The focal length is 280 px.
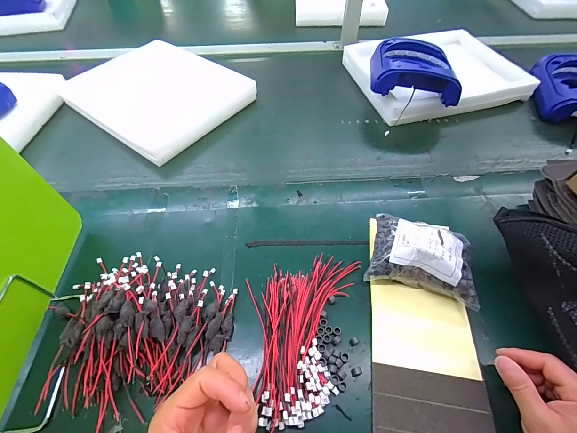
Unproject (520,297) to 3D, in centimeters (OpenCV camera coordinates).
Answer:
(29.5, 10.3, 35.9)

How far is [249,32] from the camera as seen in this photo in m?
1.246

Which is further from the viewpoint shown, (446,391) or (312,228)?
(312,228)

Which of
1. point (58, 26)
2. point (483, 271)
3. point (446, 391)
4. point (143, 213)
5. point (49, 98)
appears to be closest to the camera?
point (446, 391)

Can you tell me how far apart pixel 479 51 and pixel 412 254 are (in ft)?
2.084

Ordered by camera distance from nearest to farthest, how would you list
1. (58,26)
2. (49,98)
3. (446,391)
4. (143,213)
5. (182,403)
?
(182,403) → (446,391) → (143,213) → (49,98) → (58,26)

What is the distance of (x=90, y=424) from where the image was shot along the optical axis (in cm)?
29.6

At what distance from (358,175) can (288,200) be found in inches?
5.54

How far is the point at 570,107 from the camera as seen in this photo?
0.548m

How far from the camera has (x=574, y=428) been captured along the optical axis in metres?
0.235

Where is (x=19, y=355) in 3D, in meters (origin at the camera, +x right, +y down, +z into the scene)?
(-0.303, 0.156, 0.317)

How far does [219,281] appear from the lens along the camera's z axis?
0.391m

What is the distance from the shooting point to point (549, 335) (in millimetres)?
328

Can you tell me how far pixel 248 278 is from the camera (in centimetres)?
39.5

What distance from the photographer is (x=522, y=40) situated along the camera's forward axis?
2.885 ft

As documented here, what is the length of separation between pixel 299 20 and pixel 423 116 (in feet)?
1.723

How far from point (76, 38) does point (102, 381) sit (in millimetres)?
1236

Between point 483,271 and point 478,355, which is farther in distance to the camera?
point 483,271

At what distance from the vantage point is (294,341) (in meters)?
0.334

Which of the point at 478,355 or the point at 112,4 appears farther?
the point at 112,4

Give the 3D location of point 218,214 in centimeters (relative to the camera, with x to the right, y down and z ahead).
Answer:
(-11.6, -0.3, 46.4)

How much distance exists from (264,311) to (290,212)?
0.166 m

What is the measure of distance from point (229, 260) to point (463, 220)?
0.373 meters
